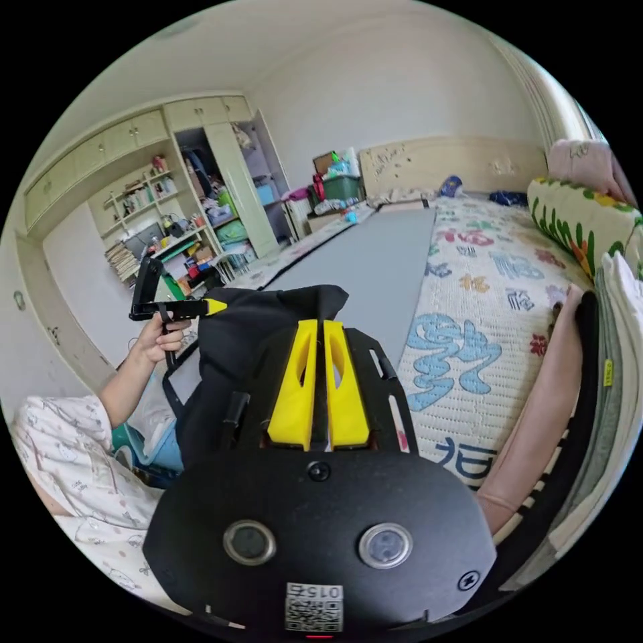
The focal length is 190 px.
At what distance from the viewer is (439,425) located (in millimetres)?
172

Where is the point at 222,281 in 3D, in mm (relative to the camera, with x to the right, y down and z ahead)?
(-1228, -566, 2121)

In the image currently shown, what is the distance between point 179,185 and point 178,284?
1.347 metres

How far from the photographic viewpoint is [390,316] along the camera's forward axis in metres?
0.328

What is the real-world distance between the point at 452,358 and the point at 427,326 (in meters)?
0.074

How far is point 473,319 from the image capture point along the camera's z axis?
257mm

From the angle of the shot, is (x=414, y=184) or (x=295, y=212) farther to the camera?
(x=295, y=212)

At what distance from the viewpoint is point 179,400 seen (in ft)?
1.012

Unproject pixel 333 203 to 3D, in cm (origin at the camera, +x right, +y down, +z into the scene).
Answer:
(12.3, -129.3, 173.3)

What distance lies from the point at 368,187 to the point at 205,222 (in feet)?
6.476

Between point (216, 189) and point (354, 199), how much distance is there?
73.32 inches

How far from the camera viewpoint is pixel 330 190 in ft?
5.796

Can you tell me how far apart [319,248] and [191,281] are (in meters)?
2.244

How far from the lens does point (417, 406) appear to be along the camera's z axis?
0.198 meters

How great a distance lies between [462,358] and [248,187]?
2998 millimetres

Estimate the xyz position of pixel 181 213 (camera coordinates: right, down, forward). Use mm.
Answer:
(-1984, -1602, 1961)

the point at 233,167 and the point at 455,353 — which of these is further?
the point at 233,167

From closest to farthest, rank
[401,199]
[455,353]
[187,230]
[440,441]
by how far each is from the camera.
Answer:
[440,441] < [455,353] < [401,199] < [187,230]

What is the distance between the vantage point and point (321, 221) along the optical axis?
6.054 ft

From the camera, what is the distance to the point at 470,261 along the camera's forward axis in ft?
1.239

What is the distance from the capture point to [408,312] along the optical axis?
1.048ft

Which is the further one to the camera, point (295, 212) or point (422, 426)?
point (295, 212)

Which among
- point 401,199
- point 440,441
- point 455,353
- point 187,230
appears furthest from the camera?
point 187,230
